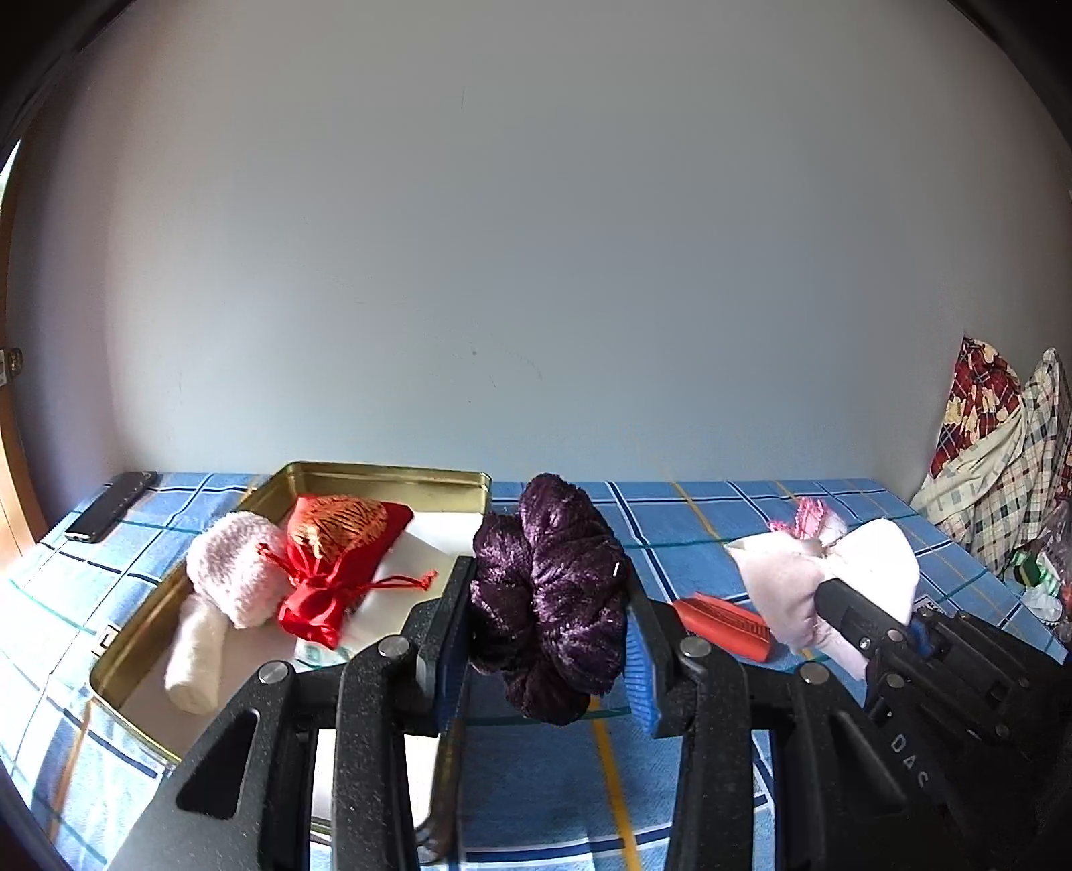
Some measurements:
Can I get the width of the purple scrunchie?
The purple scrunchie: about 3.8 centimetres.
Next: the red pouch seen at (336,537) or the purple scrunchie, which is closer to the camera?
Closer: the purple scrunchie
